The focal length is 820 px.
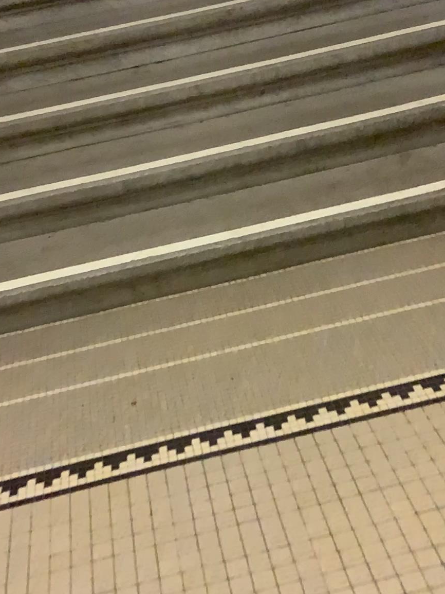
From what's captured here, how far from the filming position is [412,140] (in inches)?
110

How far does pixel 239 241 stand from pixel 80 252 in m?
0.50

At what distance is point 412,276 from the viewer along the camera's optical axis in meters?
2.45

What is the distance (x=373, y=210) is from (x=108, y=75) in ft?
3.84

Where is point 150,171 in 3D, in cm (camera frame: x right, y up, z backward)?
(-24, 42, -276)

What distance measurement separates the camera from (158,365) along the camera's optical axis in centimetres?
228

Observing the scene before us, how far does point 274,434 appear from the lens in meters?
1.94

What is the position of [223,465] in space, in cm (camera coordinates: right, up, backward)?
(0, -38, -188)

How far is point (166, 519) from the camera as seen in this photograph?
5.78ft

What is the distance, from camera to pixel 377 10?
3.14 meters

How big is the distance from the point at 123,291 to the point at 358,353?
831mm

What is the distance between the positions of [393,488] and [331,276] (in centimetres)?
92

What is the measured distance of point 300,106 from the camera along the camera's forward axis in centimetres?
289

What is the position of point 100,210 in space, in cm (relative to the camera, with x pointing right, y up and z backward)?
(-41, 29, -274)

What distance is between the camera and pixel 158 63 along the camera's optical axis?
3077mm

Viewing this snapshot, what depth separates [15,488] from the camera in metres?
1.92
